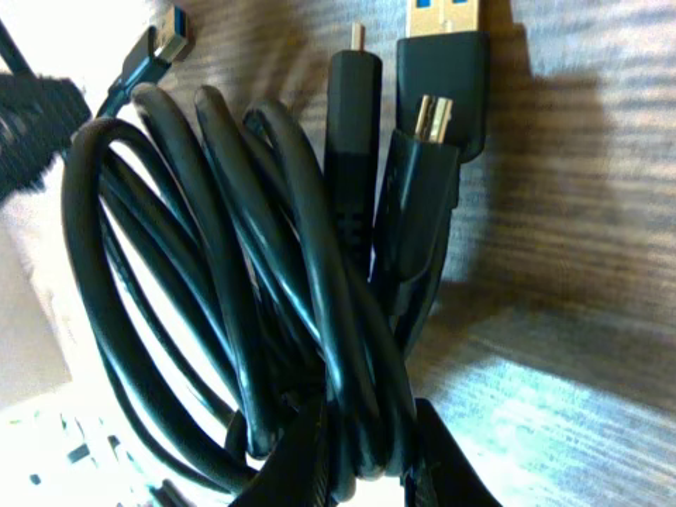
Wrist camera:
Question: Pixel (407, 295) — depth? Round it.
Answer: About 9 cm.

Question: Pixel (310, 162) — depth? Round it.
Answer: About 8 cm.

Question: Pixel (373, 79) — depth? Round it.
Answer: About 8 cm.

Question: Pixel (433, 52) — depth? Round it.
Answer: About 8 cm.

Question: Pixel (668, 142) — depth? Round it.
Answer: About 6 cm.

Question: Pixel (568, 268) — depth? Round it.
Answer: About 8 cm.

